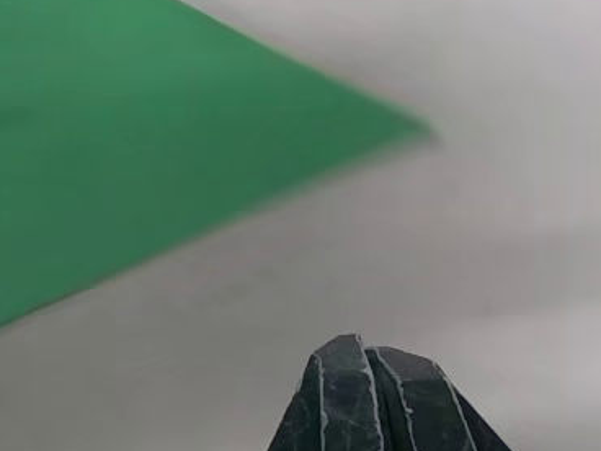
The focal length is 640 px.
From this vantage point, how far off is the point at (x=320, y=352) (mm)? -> Looks like 80 millimeters.
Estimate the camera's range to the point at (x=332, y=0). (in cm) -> I'd estimate 15.9 centimeters.
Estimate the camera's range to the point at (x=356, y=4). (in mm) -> The point at (x=356, y=4) sits about 159 millimeters away.
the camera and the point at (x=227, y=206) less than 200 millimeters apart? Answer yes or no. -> Yes.
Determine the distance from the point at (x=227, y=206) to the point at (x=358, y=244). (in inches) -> Best guess: 1.1 inches.
